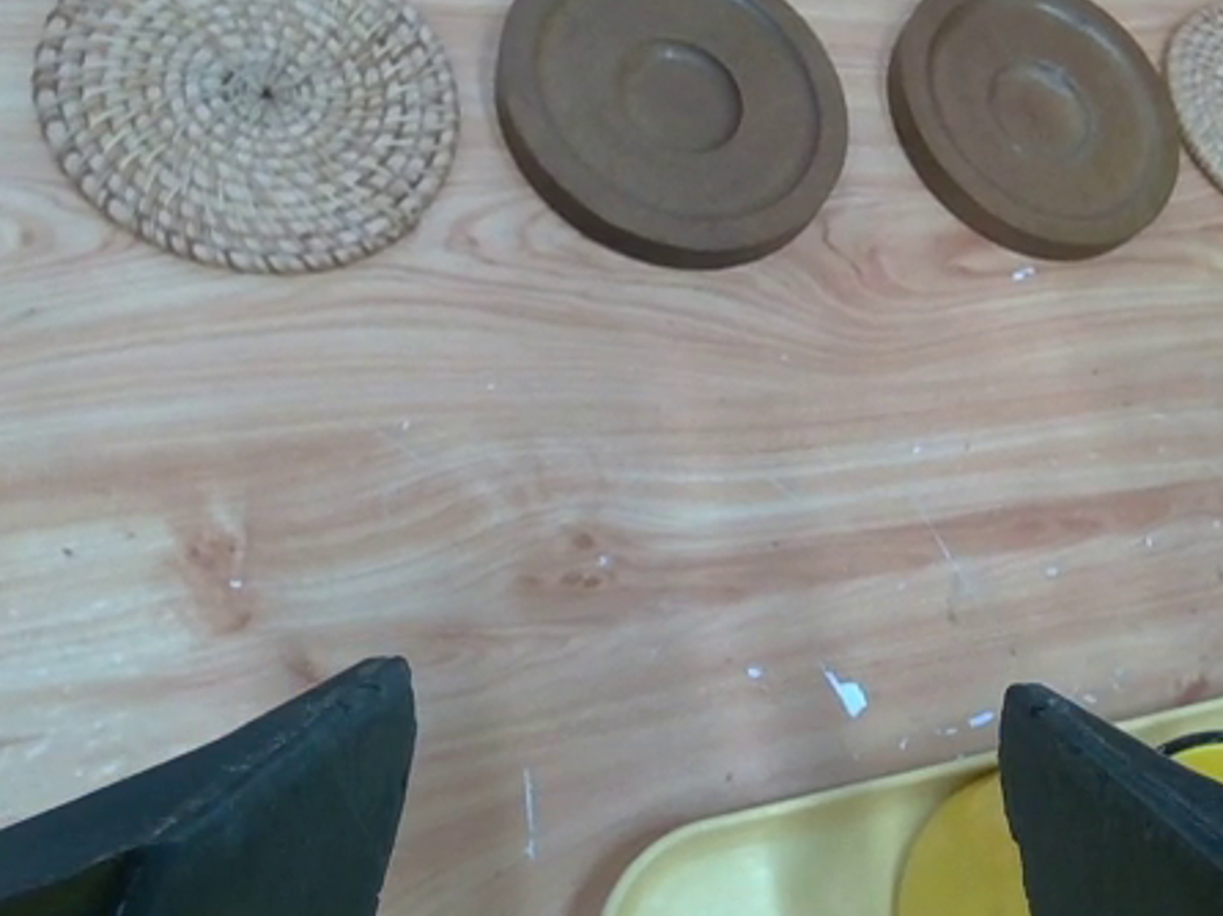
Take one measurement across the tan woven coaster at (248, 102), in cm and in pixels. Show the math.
Actual span ~ 10.8 cm
Opposite edges: (37, 100), (456, 100)
Span in the image = 456 - 37 = 419 px
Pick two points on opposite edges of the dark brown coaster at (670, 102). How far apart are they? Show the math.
Actual span ~ 10.8 cm
Opposite edges: (504, 22), (831, 185)
Span in the image = sqrt((831 - 504)**2 + (185 - 22)**2) = 365 px
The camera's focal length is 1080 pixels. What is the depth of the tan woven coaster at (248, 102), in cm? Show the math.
Distance from the camera = focal length * actual span / span in the image = 1080 * 10.8 / 419 = 27.8 cm
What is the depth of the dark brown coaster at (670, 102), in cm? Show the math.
Distance from the camera = focal length * actual span / span in the image = 1080 * 10.8 / 365 = 32.0 cm
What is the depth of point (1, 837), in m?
0.086
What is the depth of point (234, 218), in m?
0.280
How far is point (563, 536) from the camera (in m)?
0.288
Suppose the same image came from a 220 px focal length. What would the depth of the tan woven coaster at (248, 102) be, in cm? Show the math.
Distance from the camera = focal length * actual span / span in the image = 220 * 10.8 / 419 = 5.7 cm
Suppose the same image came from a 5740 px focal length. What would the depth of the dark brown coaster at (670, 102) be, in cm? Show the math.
Distance from the camera = focal length * actual span / span in the image = 5740 * 10.8 / 365 = 169.8 cm
